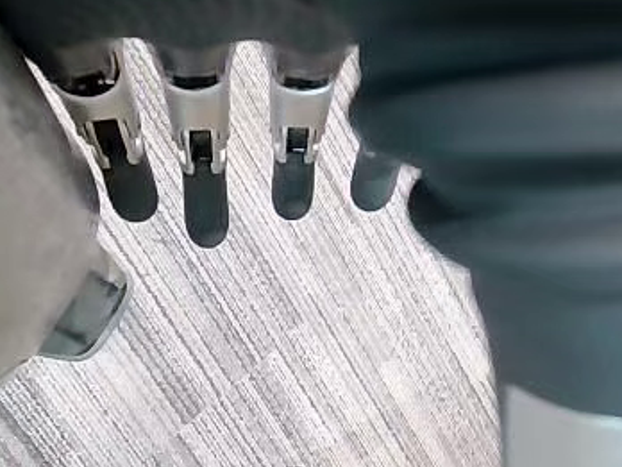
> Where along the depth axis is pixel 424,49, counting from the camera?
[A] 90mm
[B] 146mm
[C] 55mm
[C]
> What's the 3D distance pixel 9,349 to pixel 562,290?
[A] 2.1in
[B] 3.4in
[B]
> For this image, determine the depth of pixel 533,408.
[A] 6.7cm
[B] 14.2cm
[A]
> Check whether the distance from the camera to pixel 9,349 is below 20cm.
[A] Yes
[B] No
[A]
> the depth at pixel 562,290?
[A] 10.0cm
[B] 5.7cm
[B]
